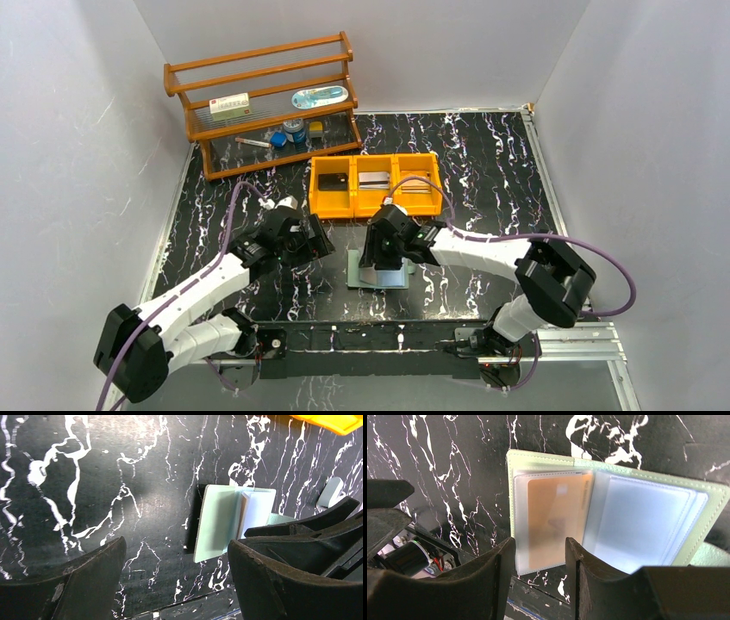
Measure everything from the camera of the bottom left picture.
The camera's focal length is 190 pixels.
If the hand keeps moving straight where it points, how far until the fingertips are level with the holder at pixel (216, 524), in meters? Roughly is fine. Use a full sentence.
Depth-wise, along the approach, the holder at pixel (216, 524) lies in front of the fingers by 0.07m.

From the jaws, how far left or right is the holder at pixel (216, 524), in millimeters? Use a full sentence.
The sideways correction needed to align the end effector with the holder at pixel (216, 524) is 53mm to the right.

